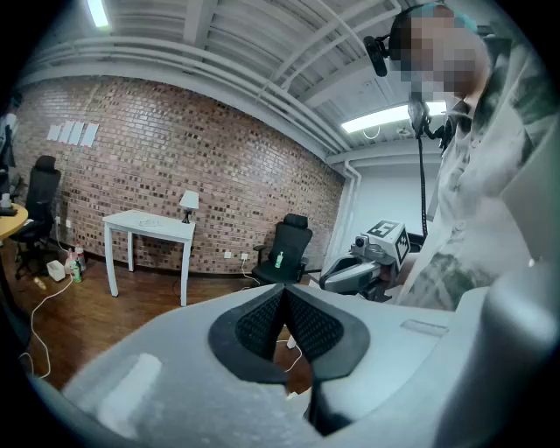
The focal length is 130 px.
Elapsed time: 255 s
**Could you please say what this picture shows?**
It shows a wide-angle view from a gripper in a room with a brick wall, some furniture and a person standing on the right.

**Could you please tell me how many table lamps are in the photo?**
There is one table lamp.

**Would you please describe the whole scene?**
A dark gripper is in the foreground of a room with a brick wall, a dark wooden floor and white pipes along the ceiling. A white table with a lamp stands near the wall, with black chairs on either side of it. On the right, a person in a light patterned shirt stands near a device with a black-and-white marker cube.

**What depth does the camera see the spot at pixel (246, 180) at? Answer in a sentence.**
The spot at pixel (246, 180) lies at roughly 5.5 ft from the camera.

**Tell me the distance between the camera and the black chair at (287, 248). Answer in a sentence.**
Relative to the camera, the black chair at (287, 248) sits at a depth of 5.5 ft.

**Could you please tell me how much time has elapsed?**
The elapsed time is 255 s.

